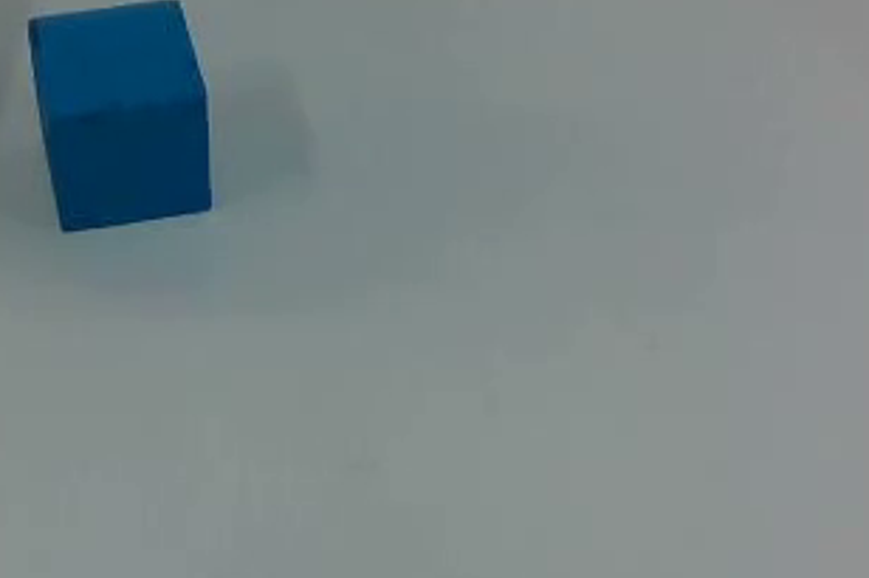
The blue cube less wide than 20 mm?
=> no
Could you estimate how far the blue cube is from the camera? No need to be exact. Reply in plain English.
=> Its depth is about 516 mm.
